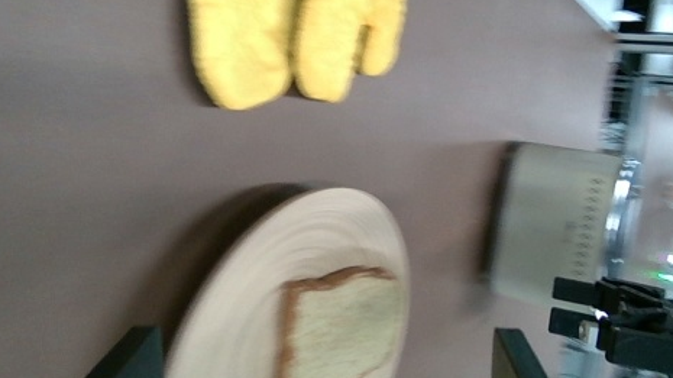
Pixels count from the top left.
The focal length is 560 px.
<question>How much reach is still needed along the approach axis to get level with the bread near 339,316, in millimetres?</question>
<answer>The axial distance from the jaws to the bread near 339,316 is 368 millimetres.</answer>
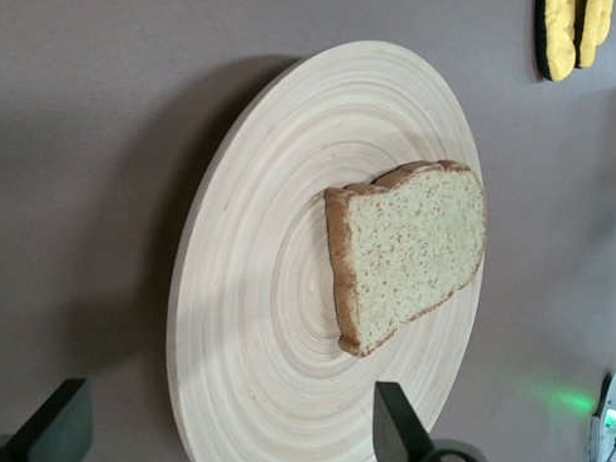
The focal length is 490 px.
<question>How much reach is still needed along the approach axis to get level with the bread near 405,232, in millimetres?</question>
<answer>The axial distance from the jaws to the bread near 405,232 is 176 millimetres.</answer>
